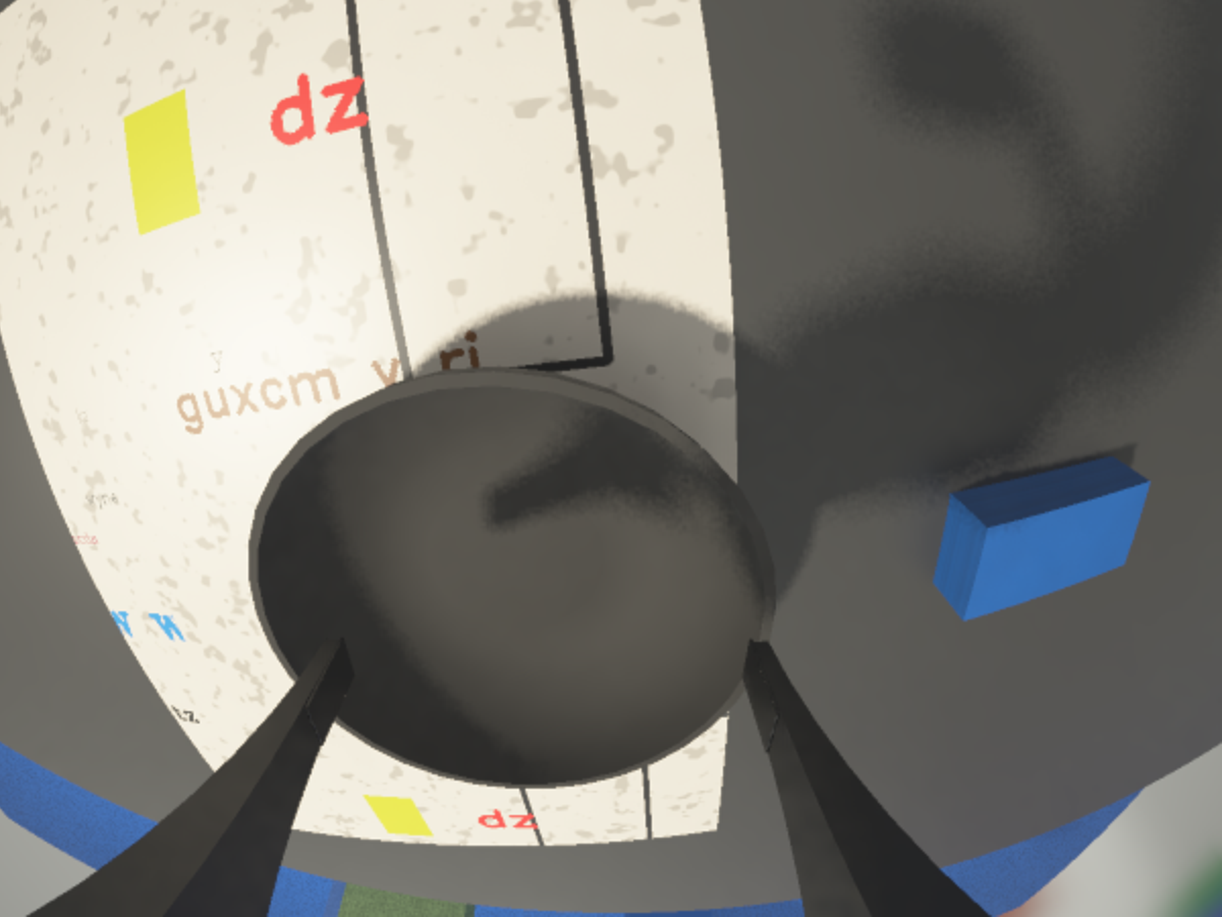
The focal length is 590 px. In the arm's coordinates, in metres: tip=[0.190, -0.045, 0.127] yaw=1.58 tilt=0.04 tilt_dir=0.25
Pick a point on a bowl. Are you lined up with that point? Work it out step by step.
Bowl: at (514, 575)
Where the gripper would land: (550, 541)
Offset right in the picture ≈ -0.011 m
Offset up in the picture ≈ -0.013 m
Picture right, in the arm's axes = (cos(yaw), sin(yaw)) = (cos(1.58), sin(1.58)) = (-0.009, 1.000)
Picture up, in the arm's axes = (-sin(yaw), cos(yaw)) = (-1.000, -0.009)
Move = offset right × picture right + offset up × picture up = -0.011 × (-0.009, 1.000) + (-0.013) × (-1.000, -0.009) = (0.013, -0.011) m
Target = tip + move = (0.190, -0.045) + (0.013, -0.011) = (0.203, -0.056) m
Distance to move = √(0.013² + (-0.011)²) = 0.017 m
Lined up (within 0.02 m)? 0.017 < 0.02, so yes
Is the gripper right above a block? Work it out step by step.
Block: at (1037, 534)
Where the gripper would land: (550, 541)
Offset right in the picture ≈ 0.161 m
Offset up in the picture ≈ 0.003 m
Picture right, in the arm's axes = (cos(yaw), sin(yaw)) = (cos(1.58), sin(1.58)) = (-0.009, 1.000)
Picture up, in the arm's axes = (-sin(yaw), cos(yaw)) = (-1.000, -0.009)
Move = offset right × picture right + offset up × picture up = 0.161 × (-0.009, 1.000) + 0.003 × (-1.000, -0.009) = (-0.004, 0.161) m
Target = tip + move = (0.190, -0.045) + (-0.004, 0.161) = (0.186, 0.116) m
Distance to move = √((-0.004)² + 0.161²) = 0.161 m
Lined up (within 0.02 m)? 0.161 ≥ 0.02, so no
